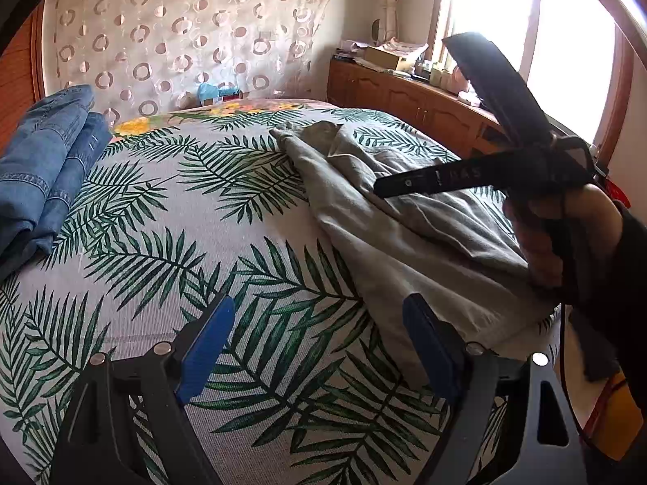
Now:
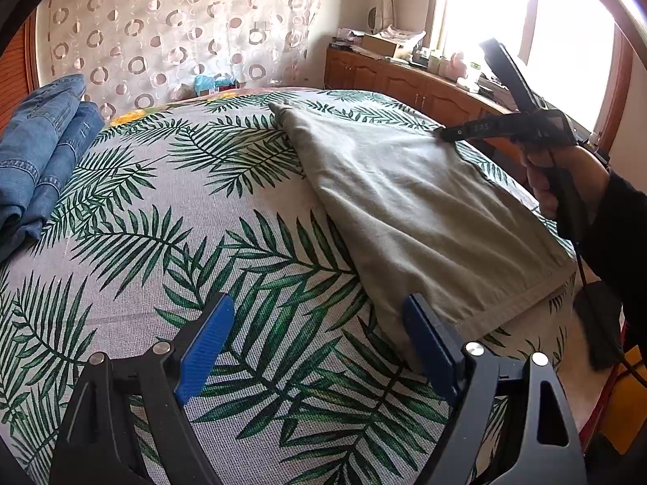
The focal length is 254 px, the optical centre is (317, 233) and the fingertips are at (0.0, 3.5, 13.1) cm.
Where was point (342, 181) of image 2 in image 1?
[344, 214]
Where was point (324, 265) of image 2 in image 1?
[329, 292]
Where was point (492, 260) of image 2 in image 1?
[485, 285]
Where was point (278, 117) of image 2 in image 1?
[280, 143]
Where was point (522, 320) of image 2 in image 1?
[512, 341]
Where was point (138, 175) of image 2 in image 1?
[149, 194]
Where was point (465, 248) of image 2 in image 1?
[461, 273]
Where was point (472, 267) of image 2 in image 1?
[466, 292]
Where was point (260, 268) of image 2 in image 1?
[272, 294]
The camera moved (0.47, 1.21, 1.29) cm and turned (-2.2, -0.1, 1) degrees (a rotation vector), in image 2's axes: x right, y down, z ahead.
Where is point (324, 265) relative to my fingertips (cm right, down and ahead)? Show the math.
Match in image 1: (329, 292)
Lens distortion: too large to triangulate
Depth by eye ≈ 14.2 cm
Right of the camera = (x - centre x) × depth / focal length = (324 - 317) × 14.2 / 254 = 0.4 cm
Down from the camera = (y - centre y) × depth / focal length = (265 - 233) × 14.2 / 254 = 1.8 cm
From the fingertips = (right, down, depth) - fingertips = (0.4, 1.8, 14.2) - (0.0, 3.5, 13.1) = (0.4, -1.7, 1.1) cm
Between the fingers? no
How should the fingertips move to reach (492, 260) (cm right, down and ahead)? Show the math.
Match in image 1: (485, 285)
Lens distortion: too large to triangulate
Depth by eye ≈ 14.3 cm
Right of the camera ≈ 12.0 cm
Down from the camera ≈ 1.8 cm
From the fingertips = (right, down, depth) - fingertips = (12.0, 1.8, 14.3) - (0.0, 3.5, 13.1) = (12.0, -1.7, 1.2) cm
Between the fingers? no
